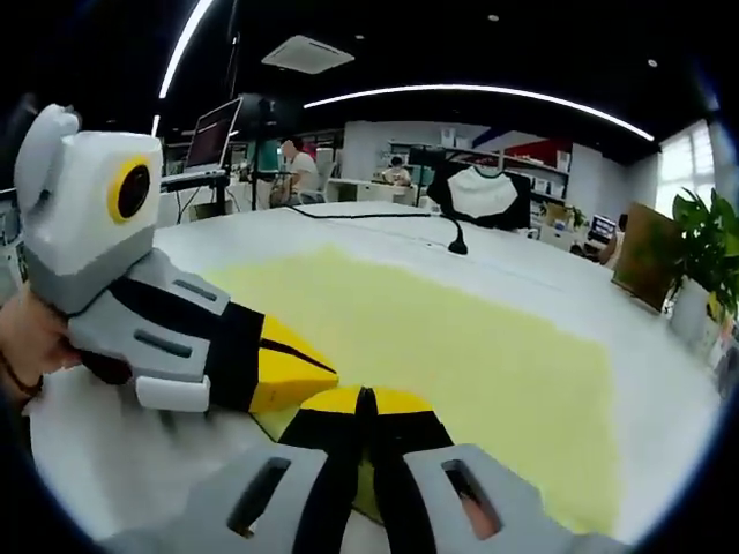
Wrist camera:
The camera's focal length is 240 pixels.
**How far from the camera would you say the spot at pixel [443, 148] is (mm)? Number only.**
4569

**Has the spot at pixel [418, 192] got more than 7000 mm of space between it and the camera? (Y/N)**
N

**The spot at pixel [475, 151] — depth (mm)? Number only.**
4261

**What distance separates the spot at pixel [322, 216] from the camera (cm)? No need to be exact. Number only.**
58

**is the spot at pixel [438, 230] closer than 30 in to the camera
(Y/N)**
Y

